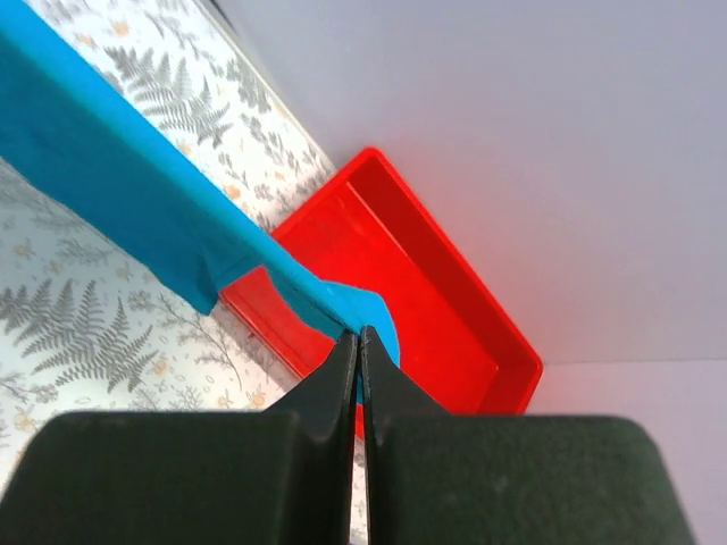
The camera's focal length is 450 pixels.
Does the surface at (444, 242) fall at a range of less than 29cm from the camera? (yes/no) no
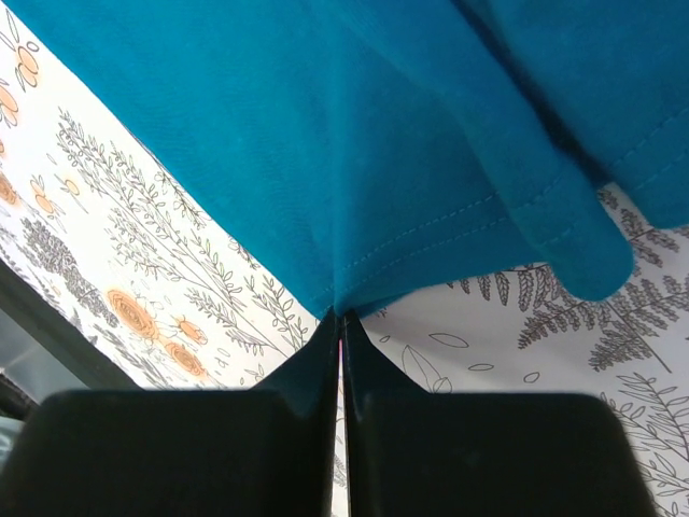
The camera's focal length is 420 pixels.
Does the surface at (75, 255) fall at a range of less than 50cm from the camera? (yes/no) yes
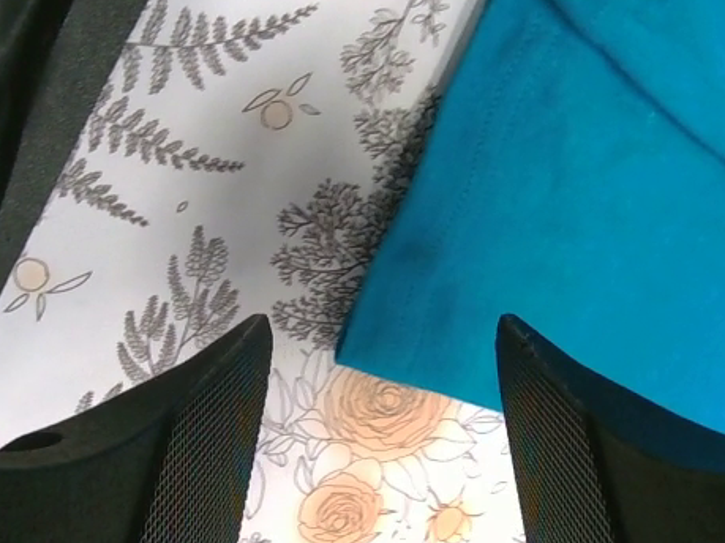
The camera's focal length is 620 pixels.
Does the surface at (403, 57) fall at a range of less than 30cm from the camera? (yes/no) yes
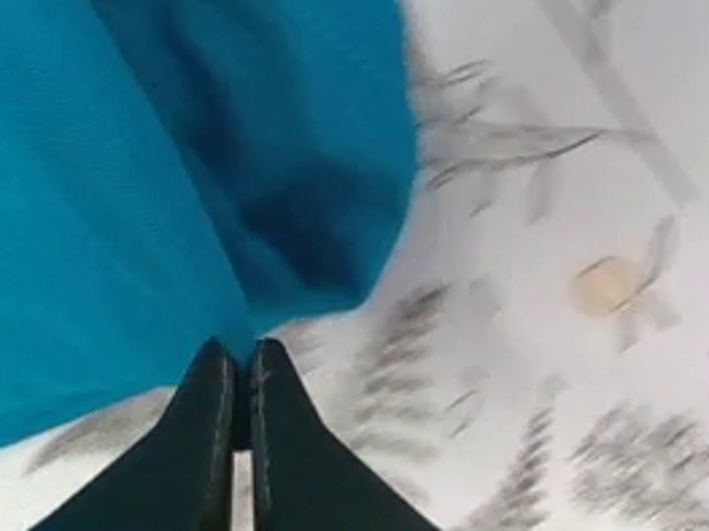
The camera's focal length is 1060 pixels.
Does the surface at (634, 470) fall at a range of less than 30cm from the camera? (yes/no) yes
